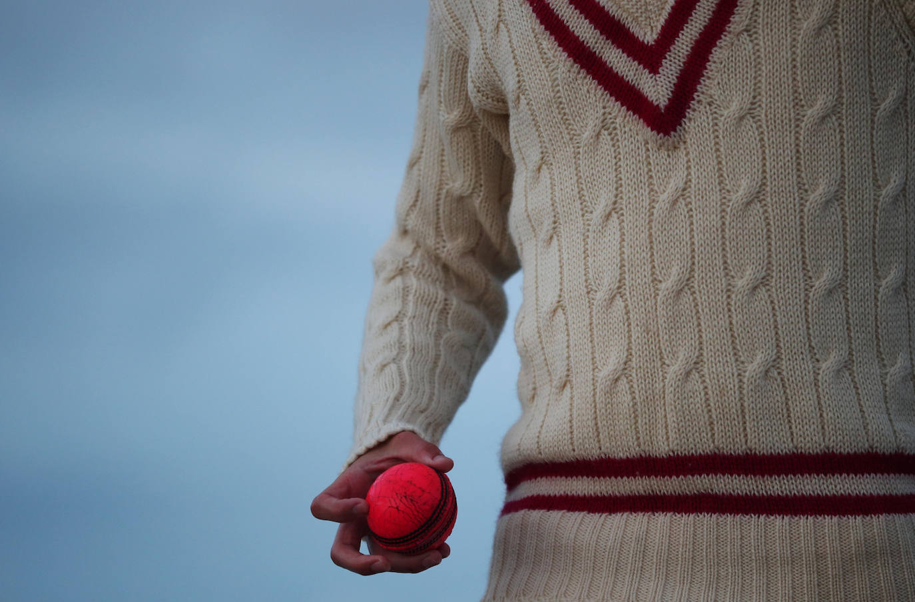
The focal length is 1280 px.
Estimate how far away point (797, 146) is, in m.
0.913
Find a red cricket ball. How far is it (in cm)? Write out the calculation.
Position in the image: (411, 508)
Opposite edges: (383, 547), (437, 471)
Apparent size = sqrt((437 - 383)^2 + (547 - 471)^2) = 93 px
Real size: about 7.1 cm
Distance from the camera = focal length * real size / apparent size = 1280 * 7.1 / 93 = 97.7 cm
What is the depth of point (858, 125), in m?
0.913
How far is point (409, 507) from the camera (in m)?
0.968
